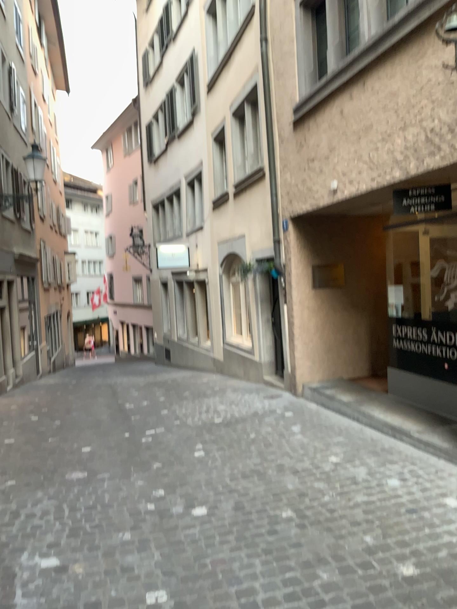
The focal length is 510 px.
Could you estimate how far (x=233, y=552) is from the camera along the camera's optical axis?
304 cm

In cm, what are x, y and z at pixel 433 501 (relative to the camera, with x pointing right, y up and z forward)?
(138, -135, 348)

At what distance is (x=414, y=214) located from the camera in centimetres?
488

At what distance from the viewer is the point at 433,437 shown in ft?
15.5

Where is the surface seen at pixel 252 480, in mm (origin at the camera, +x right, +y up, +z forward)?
(184, -1436, 4133)

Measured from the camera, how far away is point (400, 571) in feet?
8.84

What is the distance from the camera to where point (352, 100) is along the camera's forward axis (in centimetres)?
500

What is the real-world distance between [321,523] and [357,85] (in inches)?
155

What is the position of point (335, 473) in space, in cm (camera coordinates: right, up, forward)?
(85, -137, 411)

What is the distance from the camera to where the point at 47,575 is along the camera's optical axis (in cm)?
285

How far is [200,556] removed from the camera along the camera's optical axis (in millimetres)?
3016

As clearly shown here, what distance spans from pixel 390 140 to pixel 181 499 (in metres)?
3.53

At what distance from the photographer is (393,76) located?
450 centimetres

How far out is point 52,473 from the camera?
14.9ft

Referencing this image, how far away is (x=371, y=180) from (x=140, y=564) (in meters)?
3.79
